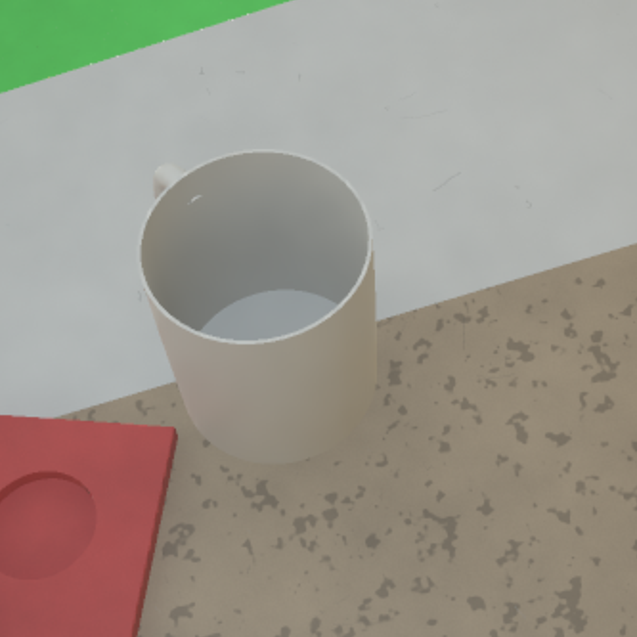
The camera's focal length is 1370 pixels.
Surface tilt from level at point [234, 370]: 89 degrees
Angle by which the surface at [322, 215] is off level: 89 degrees
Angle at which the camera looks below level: 59 degrees
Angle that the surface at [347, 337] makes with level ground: 89 degrees
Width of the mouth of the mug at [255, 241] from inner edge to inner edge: 3.2 inches
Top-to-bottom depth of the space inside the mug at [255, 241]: 3.7 inches
